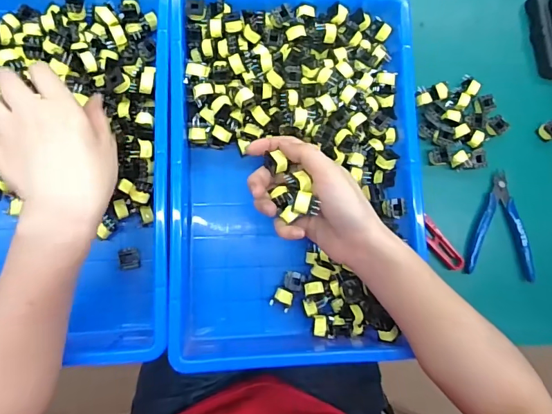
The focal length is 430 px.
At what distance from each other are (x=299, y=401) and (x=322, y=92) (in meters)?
0.345

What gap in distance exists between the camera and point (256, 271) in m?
0.459

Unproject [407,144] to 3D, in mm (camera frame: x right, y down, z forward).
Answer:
(132, -64, 426)

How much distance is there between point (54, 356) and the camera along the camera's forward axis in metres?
0.337

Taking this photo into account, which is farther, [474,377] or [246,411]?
[246,411]

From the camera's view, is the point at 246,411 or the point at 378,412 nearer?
the point at 246,411

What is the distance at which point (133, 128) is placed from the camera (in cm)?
41.6

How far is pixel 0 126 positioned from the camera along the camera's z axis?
30.1 centimetres

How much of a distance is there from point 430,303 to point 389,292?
0.033 metres

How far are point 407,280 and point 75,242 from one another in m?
0.250

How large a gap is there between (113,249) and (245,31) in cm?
26.0

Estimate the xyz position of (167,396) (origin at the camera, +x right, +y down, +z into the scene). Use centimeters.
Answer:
(-13.6, 23.5, 55.1)

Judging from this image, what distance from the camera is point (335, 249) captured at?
1.177ft

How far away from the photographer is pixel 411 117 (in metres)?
0.423

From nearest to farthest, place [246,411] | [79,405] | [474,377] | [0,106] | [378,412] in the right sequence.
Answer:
[0,106]
[474,377]
[246,411]
[378,412]
[79,405]

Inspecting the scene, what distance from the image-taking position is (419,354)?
38.3 centimetres

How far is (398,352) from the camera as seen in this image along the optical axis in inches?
16.12

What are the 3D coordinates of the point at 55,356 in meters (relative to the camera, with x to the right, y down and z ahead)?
(-0.170, 0.115, 0.339)

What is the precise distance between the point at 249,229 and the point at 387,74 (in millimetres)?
216

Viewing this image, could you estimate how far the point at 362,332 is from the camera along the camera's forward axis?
0.442m

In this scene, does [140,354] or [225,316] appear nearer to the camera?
[140,354]

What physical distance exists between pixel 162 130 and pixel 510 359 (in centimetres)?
36.1

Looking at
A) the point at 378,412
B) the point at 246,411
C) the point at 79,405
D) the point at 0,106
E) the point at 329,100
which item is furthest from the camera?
the point at 79,405
